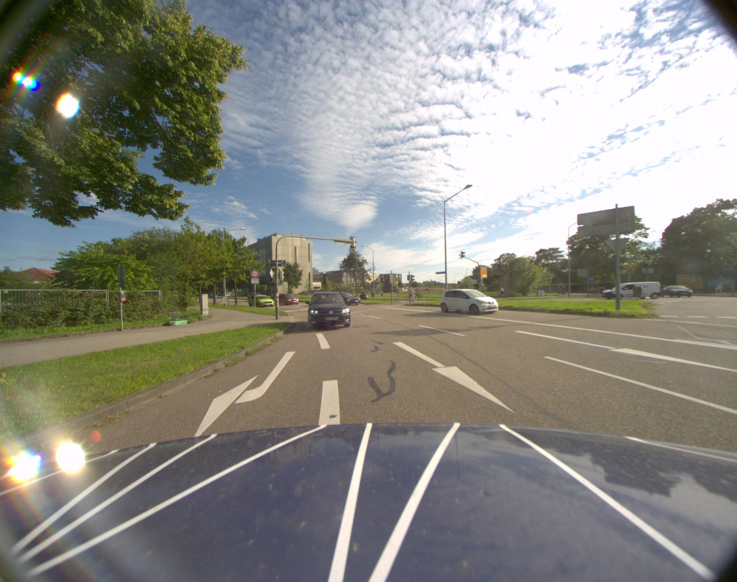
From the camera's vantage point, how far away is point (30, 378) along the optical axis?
536cm

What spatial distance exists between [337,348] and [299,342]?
1.95m

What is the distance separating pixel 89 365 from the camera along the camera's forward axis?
6409 millimetres

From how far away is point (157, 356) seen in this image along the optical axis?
7.31m

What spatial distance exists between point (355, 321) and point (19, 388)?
11.3 m

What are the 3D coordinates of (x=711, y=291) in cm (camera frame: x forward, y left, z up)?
(3767, -4978, 36)

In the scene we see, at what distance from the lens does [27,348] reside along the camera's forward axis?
26.6 feet

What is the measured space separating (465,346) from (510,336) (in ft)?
7.05

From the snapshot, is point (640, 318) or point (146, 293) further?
point (146, 293)

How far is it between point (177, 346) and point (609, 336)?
1359 cm

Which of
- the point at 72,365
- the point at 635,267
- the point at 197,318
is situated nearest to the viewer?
the point at 72,365

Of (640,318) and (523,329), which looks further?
(640,318)

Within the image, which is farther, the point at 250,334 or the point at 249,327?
the point at 249,327

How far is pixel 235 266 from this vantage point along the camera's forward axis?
2856 cm

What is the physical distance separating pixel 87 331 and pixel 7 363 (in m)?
6.21

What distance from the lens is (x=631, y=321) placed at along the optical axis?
10651 millimetres

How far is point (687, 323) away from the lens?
9.71 m

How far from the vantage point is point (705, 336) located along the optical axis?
7457 mm

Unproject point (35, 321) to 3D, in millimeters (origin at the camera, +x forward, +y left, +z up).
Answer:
(11659, 15056, -1249)

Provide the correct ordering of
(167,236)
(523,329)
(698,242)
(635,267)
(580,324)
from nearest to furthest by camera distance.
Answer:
(523,329)
(580,324)
(167,236)
(698,242)
(635,267)

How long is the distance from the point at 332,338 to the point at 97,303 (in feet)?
46.7

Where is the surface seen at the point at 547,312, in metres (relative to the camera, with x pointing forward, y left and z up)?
(13.98, -9.61, -0.98)

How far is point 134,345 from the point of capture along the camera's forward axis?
339 inches
